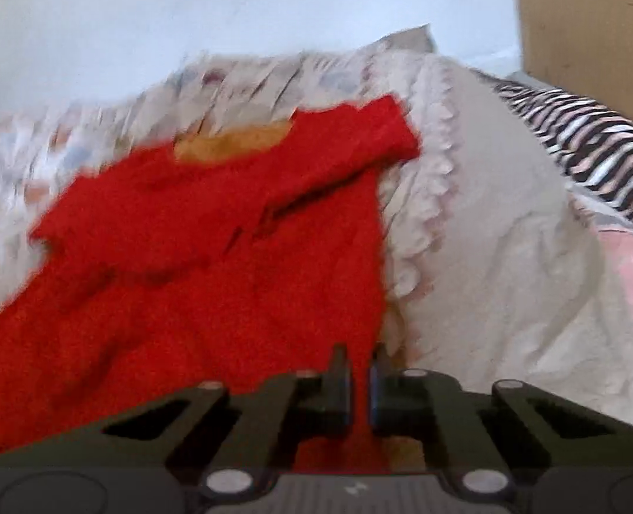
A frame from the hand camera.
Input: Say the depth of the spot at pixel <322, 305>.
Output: Close to 216 millimeters.
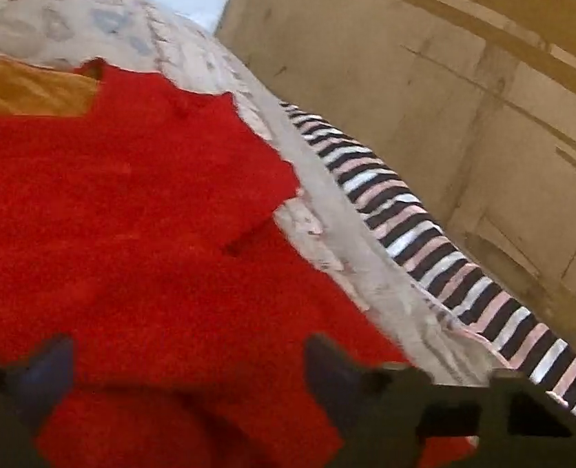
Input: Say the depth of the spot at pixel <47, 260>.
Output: Close to 219 millimeters.
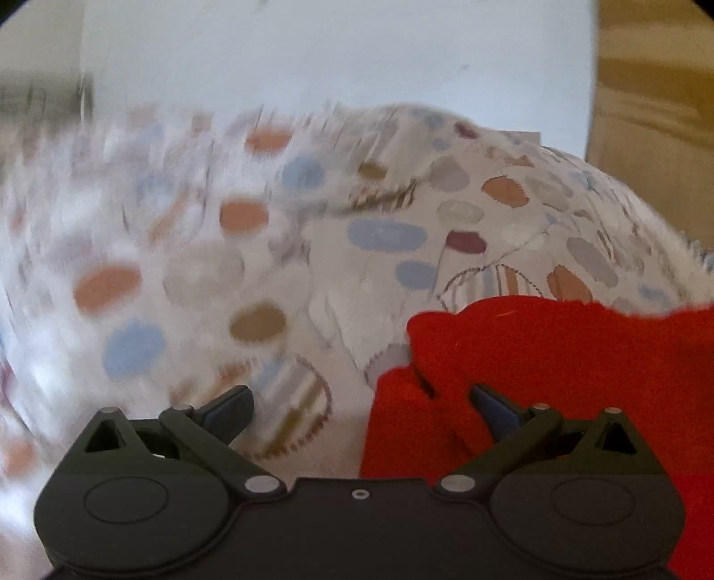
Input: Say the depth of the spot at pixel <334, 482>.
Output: Close to 61 millimeters.
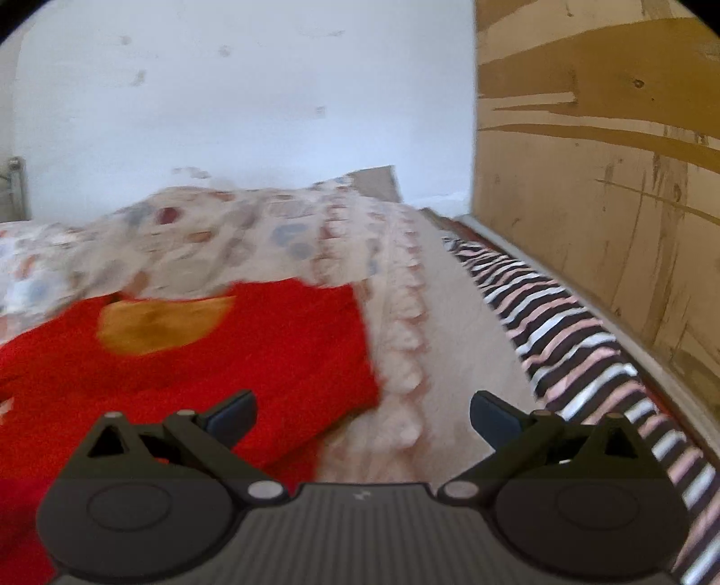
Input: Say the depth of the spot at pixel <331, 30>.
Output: Close to 918 millimeters.
